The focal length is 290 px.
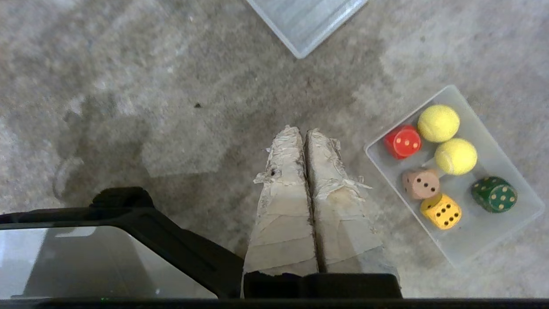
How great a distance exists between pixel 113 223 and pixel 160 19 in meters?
0.404

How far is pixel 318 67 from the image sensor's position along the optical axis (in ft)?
1.746

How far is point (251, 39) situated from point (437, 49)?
1.117ft

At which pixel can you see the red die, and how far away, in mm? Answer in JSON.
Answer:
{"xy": [403, 141], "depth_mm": 481}

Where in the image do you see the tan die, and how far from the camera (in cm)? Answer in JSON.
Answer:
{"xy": [421, 183], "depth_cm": 48.7}

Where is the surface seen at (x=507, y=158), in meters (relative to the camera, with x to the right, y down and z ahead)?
(0.392, 0.007, 0.468)

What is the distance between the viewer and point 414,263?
0.552m

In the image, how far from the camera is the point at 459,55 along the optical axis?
0.503 metres

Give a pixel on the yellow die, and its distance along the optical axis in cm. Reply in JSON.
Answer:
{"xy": [441, 211], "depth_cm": 49.1}

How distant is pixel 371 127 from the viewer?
53.5 cm

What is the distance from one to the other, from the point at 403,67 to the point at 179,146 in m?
0.453

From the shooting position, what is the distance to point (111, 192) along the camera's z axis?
51.8 cm

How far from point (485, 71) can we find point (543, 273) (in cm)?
39.6

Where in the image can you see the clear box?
(503, 224)

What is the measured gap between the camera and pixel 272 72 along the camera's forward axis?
0.541 meters

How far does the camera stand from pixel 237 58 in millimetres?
545

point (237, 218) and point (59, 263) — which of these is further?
point (237, 218)

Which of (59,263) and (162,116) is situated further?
(162,116)

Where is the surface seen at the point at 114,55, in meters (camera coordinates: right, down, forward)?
(-0.318, -0.196, 0.565)

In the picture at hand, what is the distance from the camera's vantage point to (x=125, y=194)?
0.505m

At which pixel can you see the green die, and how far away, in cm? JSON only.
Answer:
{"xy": [493, 194], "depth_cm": 47.8}
